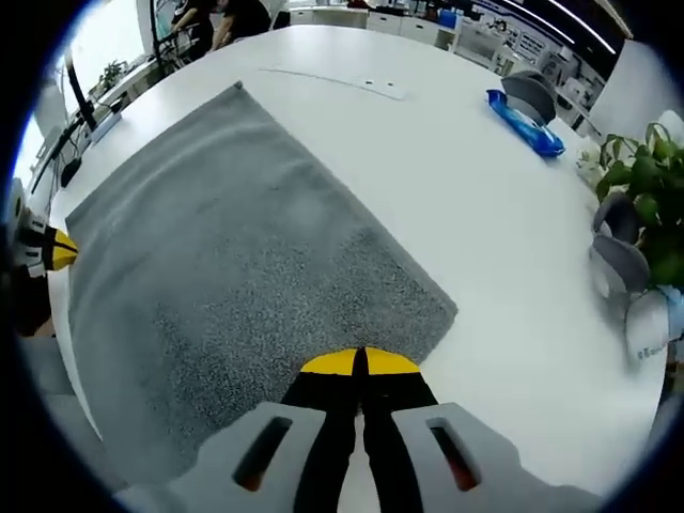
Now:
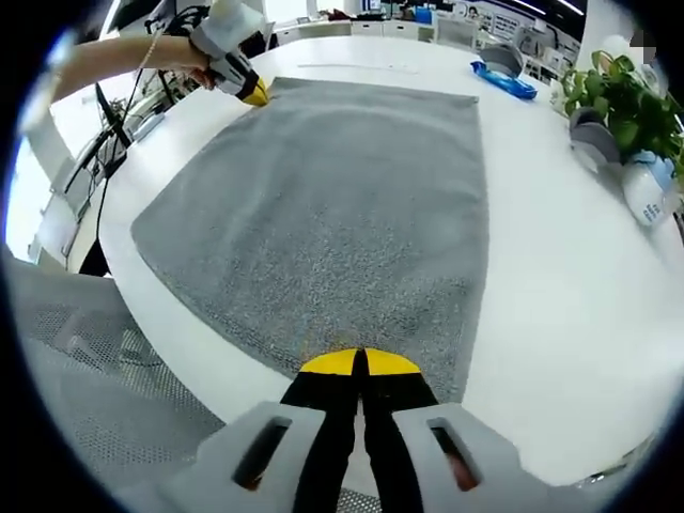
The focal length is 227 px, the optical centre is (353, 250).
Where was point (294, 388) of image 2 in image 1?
on the gripper
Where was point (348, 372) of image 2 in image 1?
on the gripper
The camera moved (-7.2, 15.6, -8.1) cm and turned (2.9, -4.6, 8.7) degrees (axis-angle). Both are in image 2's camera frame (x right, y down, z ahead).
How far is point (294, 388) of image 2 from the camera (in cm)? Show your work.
Match in image 1: it moves with the camera, so can't triangulate
Depth ≈ 7.0 cm
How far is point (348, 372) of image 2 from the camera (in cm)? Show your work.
Match in image 1: it moves with the camera, so can't triangulate
Depth ≈ 8.2 cm
